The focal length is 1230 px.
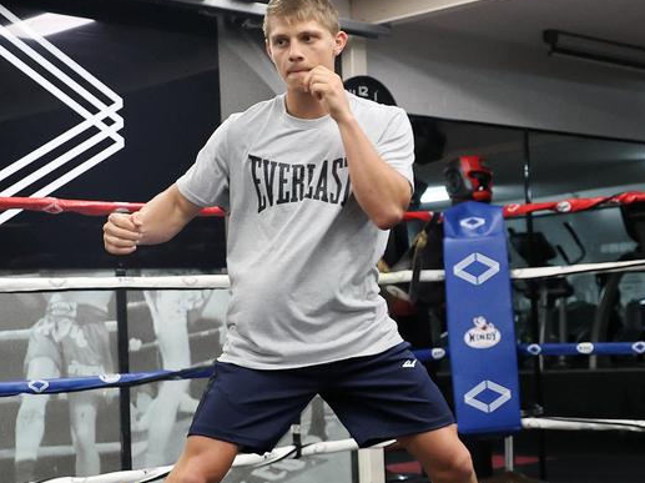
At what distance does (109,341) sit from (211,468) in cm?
281

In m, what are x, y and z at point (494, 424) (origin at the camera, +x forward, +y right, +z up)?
(4.69, 0.66, -0.70)

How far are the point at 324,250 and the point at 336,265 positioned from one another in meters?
0.03

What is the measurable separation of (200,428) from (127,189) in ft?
10.1

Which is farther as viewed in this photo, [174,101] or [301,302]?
[174,101]

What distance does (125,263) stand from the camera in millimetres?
4998

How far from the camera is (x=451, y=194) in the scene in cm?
498

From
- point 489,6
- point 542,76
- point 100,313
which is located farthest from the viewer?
point 542,76

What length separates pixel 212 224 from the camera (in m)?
5.28

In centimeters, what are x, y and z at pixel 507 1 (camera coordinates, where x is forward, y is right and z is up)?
(580, 88, 114)

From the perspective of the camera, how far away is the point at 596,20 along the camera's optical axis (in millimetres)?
6463

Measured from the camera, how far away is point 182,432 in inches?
200

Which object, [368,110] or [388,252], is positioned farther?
[388,252]

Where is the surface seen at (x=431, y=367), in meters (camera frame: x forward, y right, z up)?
(5.84, 0.51, -0.60)

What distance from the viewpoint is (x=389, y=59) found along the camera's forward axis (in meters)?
6.12

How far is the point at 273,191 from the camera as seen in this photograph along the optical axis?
2.31 meters

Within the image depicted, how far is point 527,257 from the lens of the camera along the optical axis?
6.83 meters

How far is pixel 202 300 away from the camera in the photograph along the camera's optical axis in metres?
5.11

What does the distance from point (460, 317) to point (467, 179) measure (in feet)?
1.87

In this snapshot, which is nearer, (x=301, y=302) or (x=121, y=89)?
(x=301, y=302)

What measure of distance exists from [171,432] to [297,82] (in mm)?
2973

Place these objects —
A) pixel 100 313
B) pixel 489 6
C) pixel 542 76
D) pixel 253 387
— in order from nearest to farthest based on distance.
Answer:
pixel 253 387 < pixel 100 313 < pixel 489 6 < pixel 542 76

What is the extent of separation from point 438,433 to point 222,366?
16.7 inches
